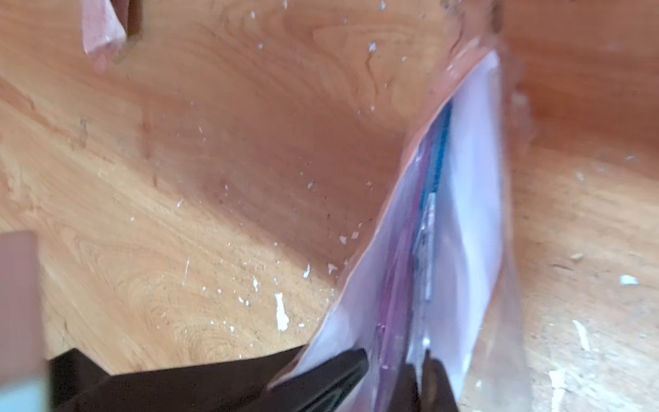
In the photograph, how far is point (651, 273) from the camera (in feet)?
0.42

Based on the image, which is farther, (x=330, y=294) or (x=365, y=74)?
(x=330, y=294)

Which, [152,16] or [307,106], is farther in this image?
[152,16]

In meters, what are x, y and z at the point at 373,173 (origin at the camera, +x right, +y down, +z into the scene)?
(0.022, -0.015, 0.205)

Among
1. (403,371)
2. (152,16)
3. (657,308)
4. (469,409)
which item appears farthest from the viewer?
(152,16)

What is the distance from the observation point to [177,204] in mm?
324

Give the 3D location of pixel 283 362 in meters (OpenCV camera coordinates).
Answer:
(-0.013, 0.046, 0.152)

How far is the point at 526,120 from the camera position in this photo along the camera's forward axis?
150mm

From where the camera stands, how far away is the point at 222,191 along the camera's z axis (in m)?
0.29

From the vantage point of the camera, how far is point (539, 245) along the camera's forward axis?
15.5 centimetres

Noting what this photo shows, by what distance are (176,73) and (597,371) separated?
0.29 m

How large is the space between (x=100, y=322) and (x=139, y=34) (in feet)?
0.75

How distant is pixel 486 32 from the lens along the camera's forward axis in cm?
15.6

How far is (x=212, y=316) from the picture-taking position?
1.020 feet

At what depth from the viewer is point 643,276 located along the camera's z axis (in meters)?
0.13

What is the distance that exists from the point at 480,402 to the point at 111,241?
32.1 centimetres

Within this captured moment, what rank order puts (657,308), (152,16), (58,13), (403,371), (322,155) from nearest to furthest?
(403,371), (657,308), (322,155), (152,16), (58,13)

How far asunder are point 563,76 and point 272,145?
0.533 ft

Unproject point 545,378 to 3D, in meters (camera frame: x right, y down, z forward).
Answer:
(0.084, 0.062, 0.161)

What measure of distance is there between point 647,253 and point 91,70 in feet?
1.36

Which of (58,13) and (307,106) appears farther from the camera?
(58,13)

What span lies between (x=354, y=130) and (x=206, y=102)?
0.12 metres

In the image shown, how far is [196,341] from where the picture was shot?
0.33 metres
